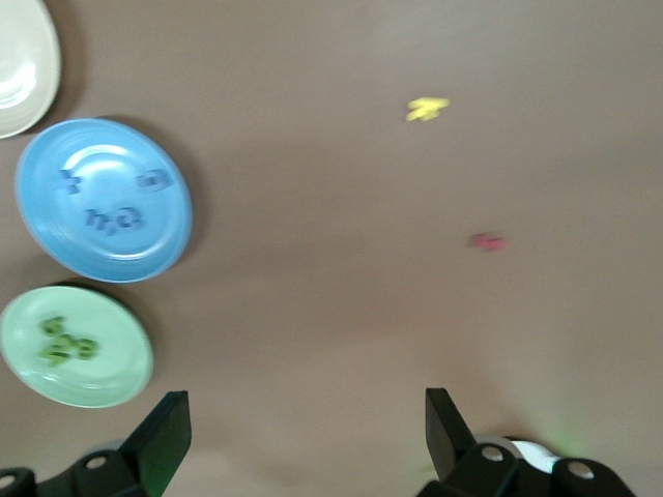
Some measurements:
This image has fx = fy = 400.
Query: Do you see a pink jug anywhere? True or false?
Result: False.
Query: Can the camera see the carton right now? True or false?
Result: False.
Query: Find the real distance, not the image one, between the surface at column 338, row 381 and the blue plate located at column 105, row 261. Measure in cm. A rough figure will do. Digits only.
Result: 36
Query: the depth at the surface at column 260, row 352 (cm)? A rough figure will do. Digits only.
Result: 57
